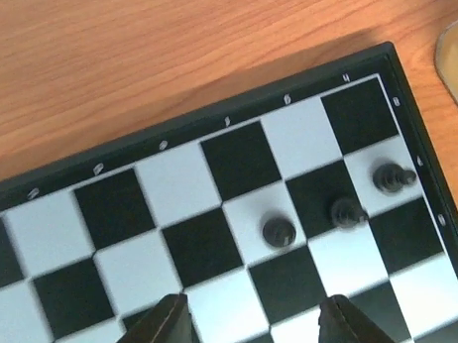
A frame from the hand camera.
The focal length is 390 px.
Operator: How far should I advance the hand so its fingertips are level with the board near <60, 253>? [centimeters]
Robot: It's 7.4cm.
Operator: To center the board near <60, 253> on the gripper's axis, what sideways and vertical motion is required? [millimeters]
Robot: You'd move 90mm left and 35mm down.
